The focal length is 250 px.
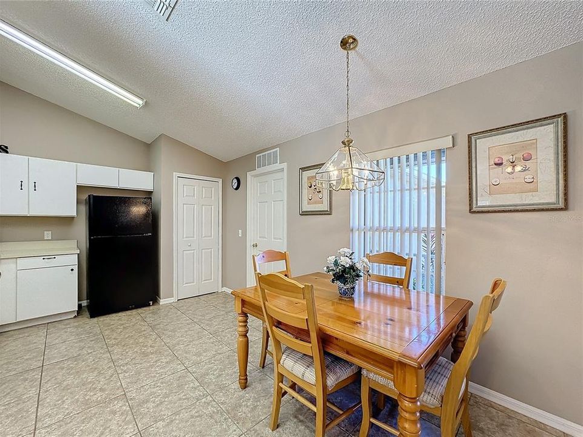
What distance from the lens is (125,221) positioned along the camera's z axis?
3546 millimetres

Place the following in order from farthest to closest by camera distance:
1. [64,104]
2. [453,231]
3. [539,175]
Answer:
[64,104] → [453,231] → [539,175]

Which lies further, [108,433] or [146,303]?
[146,303]

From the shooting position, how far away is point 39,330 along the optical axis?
2.98m

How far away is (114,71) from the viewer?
267 centimetres

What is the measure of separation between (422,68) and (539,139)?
96 centimetres

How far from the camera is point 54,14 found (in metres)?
2.10

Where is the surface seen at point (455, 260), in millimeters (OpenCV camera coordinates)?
(1366, 346, 2068)

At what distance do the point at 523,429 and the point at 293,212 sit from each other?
9.00 ft

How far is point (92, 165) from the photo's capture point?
3.57 metres

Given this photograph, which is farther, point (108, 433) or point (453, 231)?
point (453, 231)

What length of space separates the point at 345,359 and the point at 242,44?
2365 millimetres

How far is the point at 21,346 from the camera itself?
258 centimetres

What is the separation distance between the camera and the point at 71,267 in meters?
3.28

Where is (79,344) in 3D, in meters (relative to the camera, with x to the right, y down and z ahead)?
(-2.26, 1.34, 2.64)

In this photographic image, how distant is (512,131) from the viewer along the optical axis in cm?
178

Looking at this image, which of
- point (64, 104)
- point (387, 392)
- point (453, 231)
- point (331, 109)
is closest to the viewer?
point (387, 392)

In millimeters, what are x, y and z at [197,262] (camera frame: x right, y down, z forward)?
(-1649, 771, 4350)

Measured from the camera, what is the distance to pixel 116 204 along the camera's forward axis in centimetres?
347

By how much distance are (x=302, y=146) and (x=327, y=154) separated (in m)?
0.44

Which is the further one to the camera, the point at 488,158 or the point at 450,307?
the point at 488,158

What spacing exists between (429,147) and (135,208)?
12.6ft

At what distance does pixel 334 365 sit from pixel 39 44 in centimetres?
352
